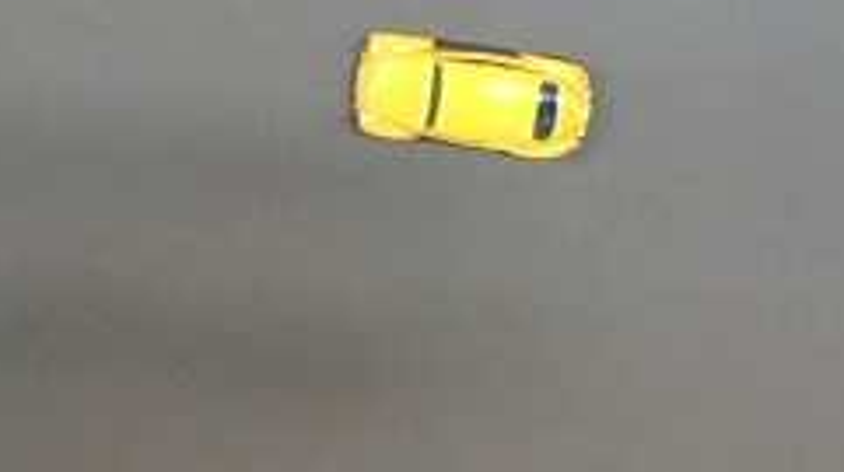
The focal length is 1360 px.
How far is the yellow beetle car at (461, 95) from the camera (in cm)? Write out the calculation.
Actual span ≈ 10.4 cm
Edge pixels: (354, 80), (590, 113)
Span in the image = sqrt((590 - 354)^2 + (113 - 80)^2) = 238 px
Distance = focal length * actual span / span in the image = 1360 * 10.4 / 238 = 59.4 cm
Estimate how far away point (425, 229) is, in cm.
63.8
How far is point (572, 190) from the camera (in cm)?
63.0
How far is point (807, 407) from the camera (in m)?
0.639
